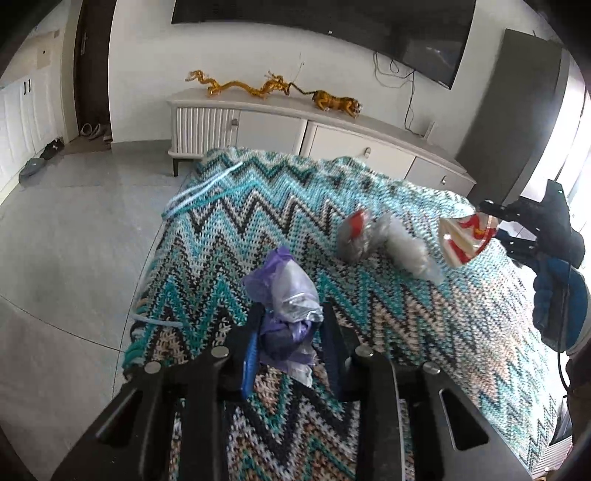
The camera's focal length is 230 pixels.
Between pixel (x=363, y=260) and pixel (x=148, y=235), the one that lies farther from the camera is pixel (x=148, y=235).
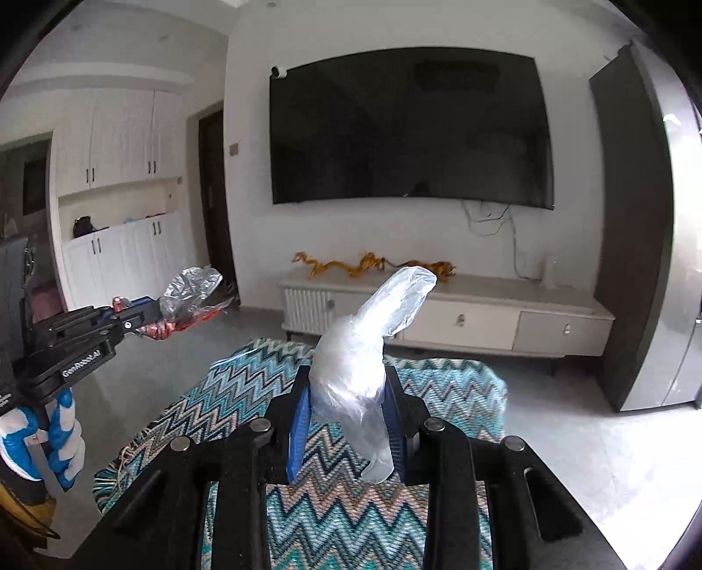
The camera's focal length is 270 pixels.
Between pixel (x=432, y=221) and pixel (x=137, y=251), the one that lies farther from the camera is pixel (x=137, y=251).
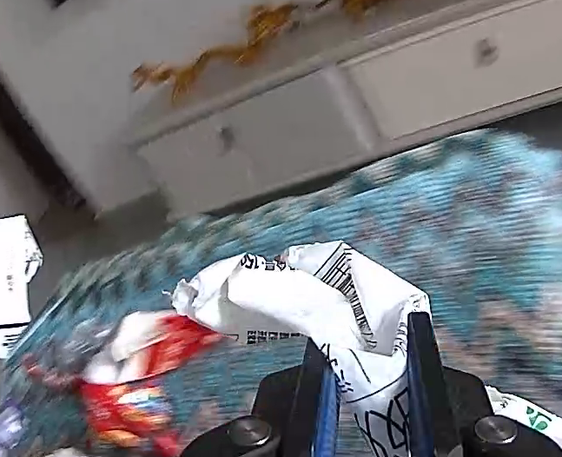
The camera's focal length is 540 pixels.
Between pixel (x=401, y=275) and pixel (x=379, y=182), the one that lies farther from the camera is pixel (x=379, y=182).
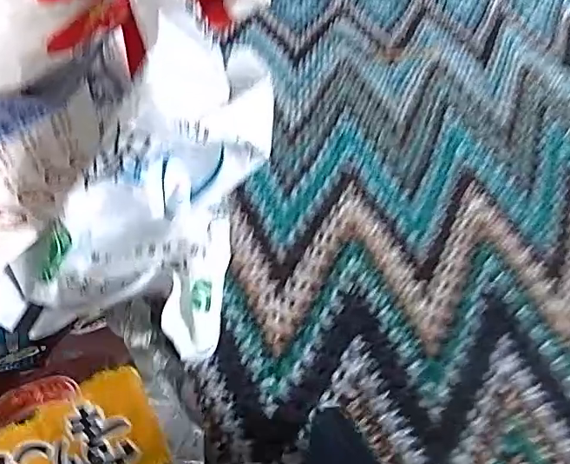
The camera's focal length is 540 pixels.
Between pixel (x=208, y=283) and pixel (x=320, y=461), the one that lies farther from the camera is pixel (x=208, y=283).
